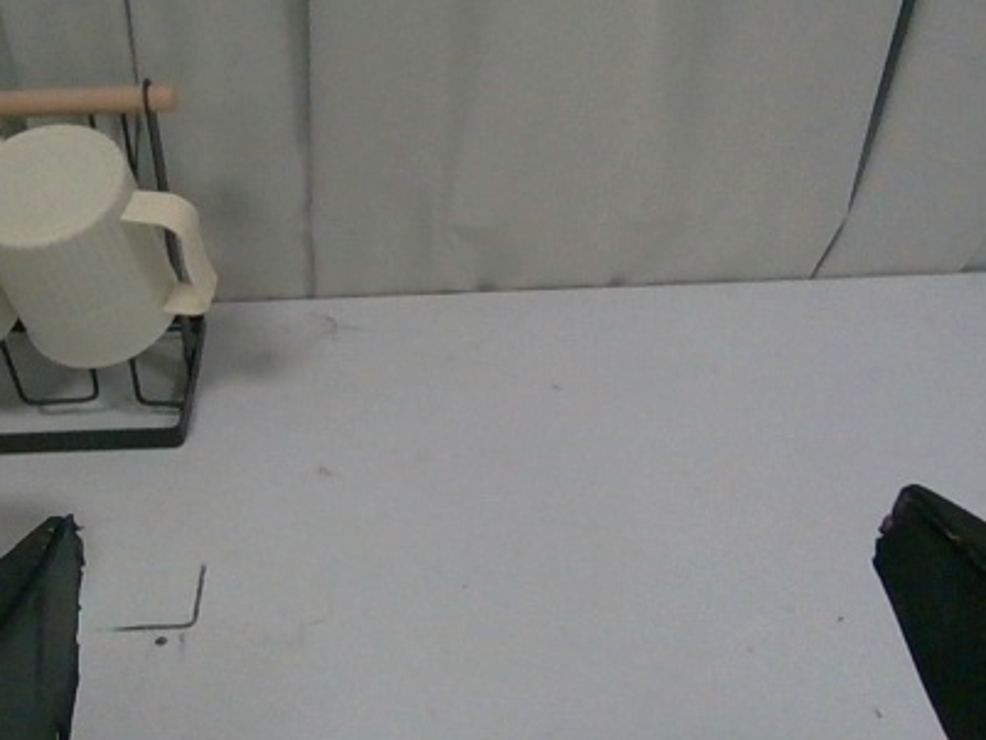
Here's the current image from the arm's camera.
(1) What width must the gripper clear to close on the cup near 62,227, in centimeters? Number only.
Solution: 8
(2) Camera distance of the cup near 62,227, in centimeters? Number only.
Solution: 42
